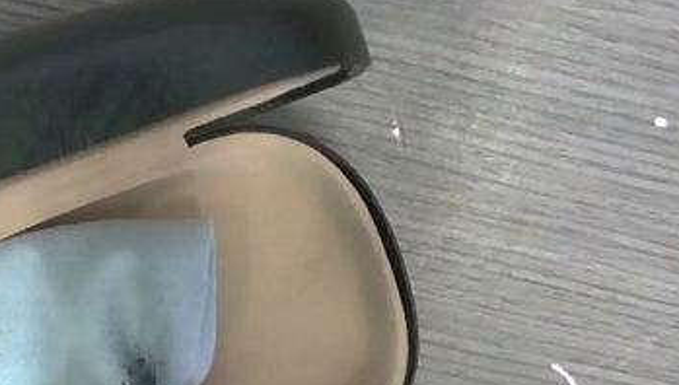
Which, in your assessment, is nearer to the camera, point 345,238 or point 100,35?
point 100,35

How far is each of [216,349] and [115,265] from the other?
2.4 centimetres

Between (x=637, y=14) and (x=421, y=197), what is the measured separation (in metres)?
0.045

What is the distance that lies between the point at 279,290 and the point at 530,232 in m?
0.048

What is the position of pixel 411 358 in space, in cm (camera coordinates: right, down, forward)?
(1.3, 3.2, 16.3)

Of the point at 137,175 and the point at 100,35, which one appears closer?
the point at 100,35

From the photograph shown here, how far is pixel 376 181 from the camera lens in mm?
157

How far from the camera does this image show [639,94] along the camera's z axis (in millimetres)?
158

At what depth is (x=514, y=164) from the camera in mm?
159

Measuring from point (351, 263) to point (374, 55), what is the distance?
0.116 feet

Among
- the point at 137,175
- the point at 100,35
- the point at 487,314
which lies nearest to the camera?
the point at 100,35

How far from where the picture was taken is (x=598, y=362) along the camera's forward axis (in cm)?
17.2

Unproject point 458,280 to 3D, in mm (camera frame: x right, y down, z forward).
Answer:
(22, 17, 164)

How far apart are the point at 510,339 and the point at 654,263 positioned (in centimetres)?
2.9

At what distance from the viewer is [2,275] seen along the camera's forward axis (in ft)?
0.475

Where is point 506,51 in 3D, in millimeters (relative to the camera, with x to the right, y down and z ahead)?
(27, -23, 153)

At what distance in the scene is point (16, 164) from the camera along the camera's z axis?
0.341 ft

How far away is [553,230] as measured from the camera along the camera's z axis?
163mm

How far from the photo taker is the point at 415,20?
150 millimetres

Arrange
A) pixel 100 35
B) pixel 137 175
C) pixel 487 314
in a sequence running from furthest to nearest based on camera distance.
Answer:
pixel 487 314 → pixel 137 175 → pixel 100 35

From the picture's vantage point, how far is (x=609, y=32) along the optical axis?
0.507 ft

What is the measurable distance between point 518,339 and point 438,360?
1.5 centimetres

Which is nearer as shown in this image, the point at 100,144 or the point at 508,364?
the point at 100,144
